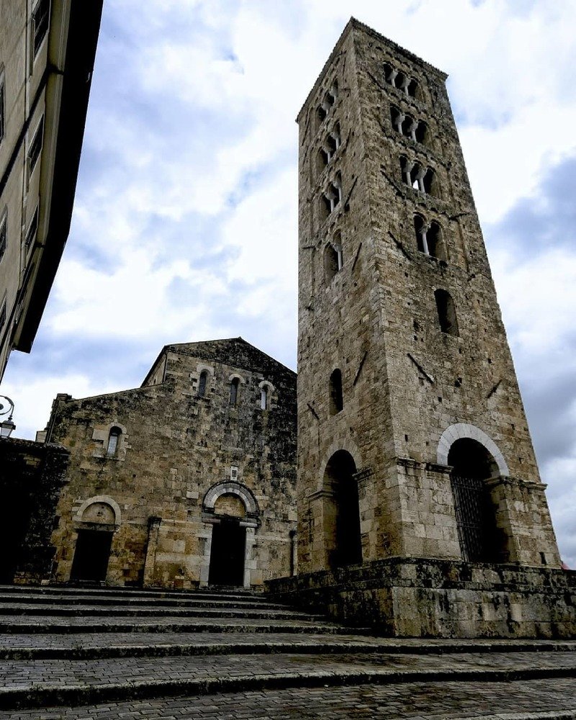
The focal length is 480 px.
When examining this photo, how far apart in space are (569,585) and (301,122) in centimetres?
1940

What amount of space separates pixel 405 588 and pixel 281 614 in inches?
91.6

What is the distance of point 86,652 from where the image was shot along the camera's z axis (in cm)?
465

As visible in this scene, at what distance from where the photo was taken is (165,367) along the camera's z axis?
19219mm

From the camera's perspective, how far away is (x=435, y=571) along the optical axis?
827 centimetres

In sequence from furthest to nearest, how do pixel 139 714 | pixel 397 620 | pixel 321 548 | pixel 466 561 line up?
pixel 321 548 → pixel 466 561 → pixel 397 620 → pixel 139 714

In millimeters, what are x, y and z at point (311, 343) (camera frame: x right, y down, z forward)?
(722, -500, 14953)

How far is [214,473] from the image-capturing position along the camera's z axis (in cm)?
1852

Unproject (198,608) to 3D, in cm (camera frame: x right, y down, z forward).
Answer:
(-161, 446, 872)

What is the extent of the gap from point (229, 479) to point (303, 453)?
5968 mm

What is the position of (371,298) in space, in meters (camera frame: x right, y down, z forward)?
(2.09, -1.53, 12.05)

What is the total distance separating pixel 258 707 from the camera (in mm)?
3566

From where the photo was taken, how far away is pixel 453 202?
1570 cm

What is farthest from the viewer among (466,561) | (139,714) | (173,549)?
(173,549)

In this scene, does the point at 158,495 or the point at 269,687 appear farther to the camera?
the point at 158,495

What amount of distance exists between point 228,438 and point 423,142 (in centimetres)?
1324

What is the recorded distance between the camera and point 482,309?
44.9 ft

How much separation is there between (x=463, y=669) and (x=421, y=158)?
1486 cm

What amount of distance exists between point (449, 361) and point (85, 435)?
12.2 meters

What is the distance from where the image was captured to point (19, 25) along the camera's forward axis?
26.2 feet

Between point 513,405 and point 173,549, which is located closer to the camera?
point 513,405

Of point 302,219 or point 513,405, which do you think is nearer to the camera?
point 513,405

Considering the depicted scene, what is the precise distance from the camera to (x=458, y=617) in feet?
26.4
